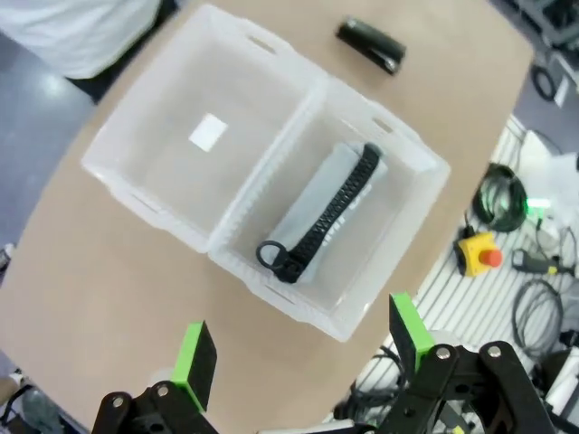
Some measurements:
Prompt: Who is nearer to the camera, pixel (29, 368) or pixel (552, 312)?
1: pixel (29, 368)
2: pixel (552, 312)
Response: 1

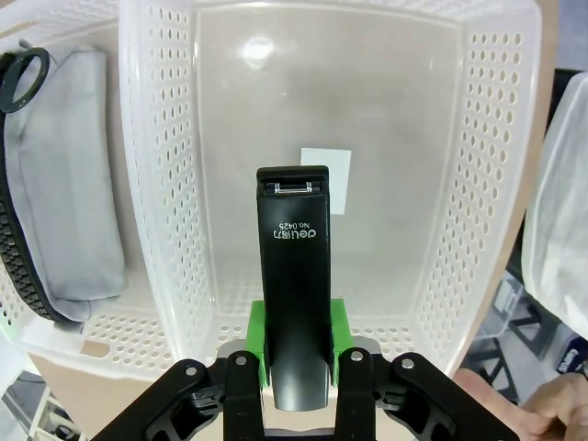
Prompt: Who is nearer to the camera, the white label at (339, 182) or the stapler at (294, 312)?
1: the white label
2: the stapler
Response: 2

